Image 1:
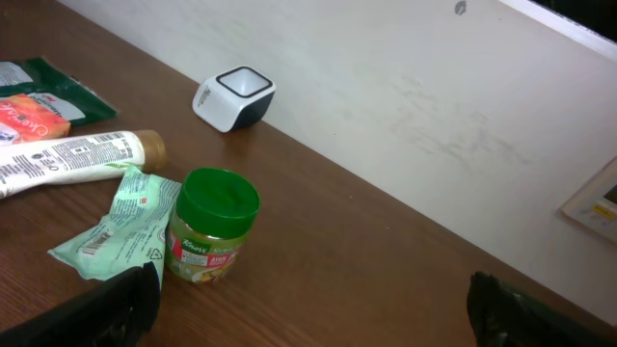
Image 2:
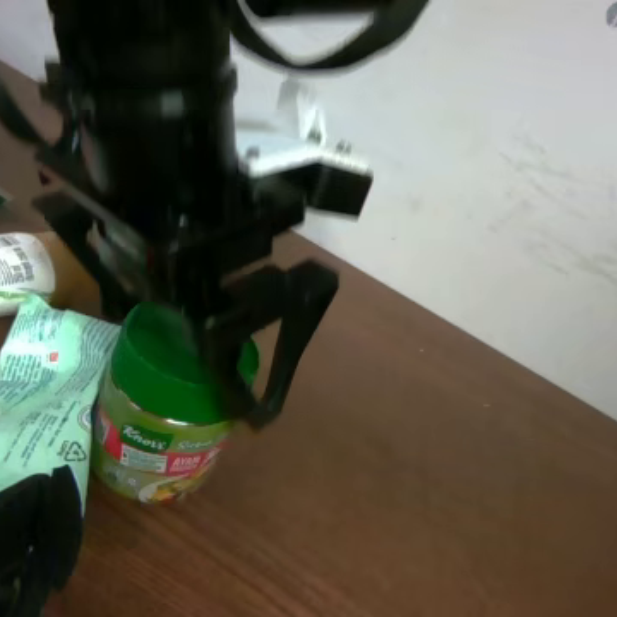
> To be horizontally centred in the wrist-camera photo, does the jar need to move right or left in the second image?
Right.
